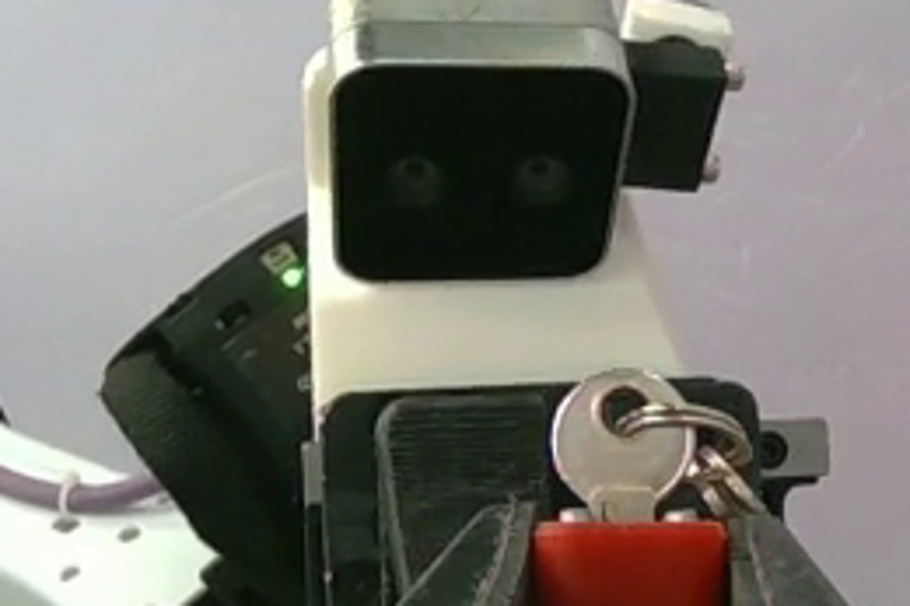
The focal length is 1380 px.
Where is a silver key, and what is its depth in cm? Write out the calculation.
Location: (624, 474)
Opposite edges: (571, 391), (670, 490)
Apparent size = sqrt((670 - 571)^2 + (490 - 391)^2) = 140 px
Actual size: about 1.5 cm
Depth = focal length * actual size / apparent size = 1380 * 1.5 / 140 = 14.8 cm
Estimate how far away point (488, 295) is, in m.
0.214
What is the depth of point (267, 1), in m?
0.759
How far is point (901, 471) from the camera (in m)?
0.844
